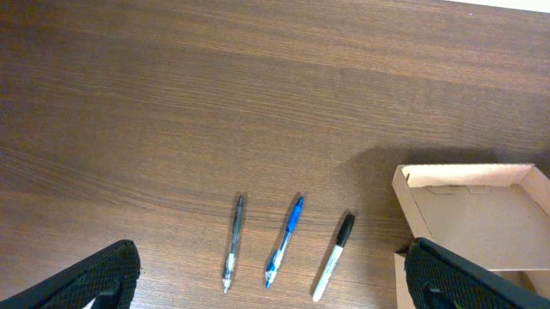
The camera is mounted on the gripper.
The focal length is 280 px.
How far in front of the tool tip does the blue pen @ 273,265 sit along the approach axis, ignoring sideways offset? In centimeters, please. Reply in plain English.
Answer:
Along the tool axis, the blue pen @ 273,265 sits beyond the tool tip by 22.8 cm.
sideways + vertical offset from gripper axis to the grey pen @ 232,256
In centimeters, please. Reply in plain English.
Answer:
The sideways and vertical offset from the gripper's axis to the grey pen @ 232,256 is 6.5 cm left and 24.8 cm down.
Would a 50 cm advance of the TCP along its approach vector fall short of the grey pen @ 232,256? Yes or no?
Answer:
No
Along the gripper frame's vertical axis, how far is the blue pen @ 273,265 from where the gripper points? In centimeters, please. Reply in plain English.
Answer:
In gripper coordinates, the vertical delta from the gripper's pointing axis to the blue pen @ 273,265 is 25.7 cm down.
